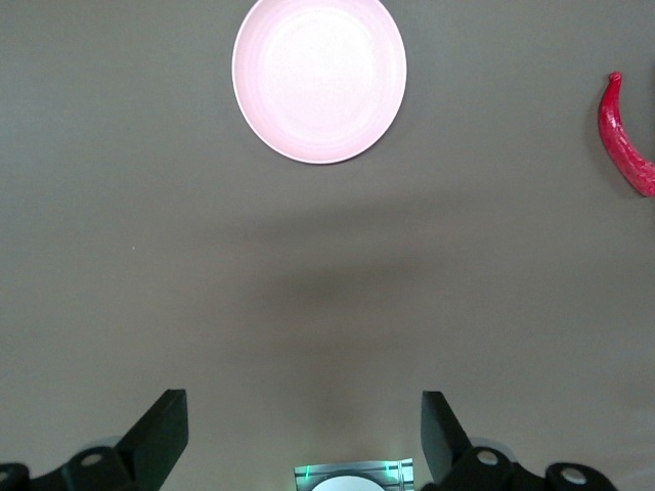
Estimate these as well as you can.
Going by the picture from the wrist, should the gripper shift up or shift down to point at the pink plate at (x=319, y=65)?
Up

Give the along-axis distance from the fingertip plane to the pink plate.
317 mm

